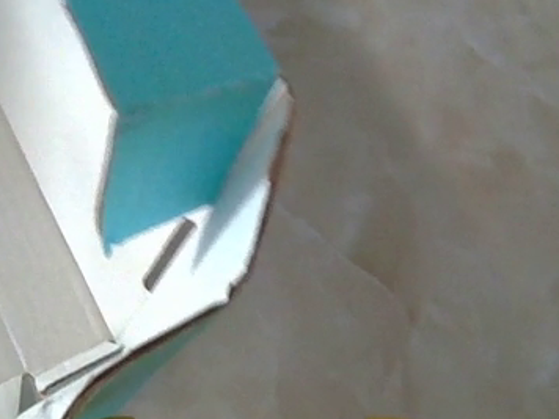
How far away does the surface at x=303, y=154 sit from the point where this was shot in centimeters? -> approximately 23.0 cm
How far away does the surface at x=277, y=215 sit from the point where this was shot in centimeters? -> approximately 21.8 cm
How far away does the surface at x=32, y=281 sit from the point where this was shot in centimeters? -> approximately 19.0 cm
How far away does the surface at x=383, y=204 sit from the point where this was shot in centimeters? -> approximately 23.0 cm
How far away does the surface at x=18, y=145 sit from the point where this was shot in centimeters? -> approximately 20.5 cm
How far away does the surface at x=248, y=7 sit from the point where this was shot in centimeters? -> approximately 24.9 cm
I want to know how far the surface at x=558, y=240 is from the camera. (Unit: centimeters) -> approximately 24.2 cm
